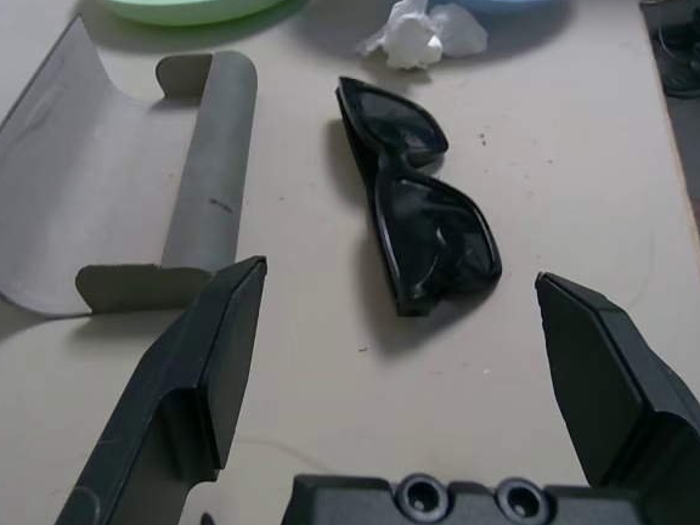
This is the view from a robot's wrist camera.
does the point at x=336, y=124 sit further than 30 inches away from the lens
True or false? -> false
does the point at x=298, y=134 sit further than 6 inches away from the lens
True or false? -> true
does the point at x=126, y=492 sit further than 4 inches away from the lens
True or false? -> false
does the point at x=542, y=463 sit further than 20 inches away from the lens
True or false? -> false
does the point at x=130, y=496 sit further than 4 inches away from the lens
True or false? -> false
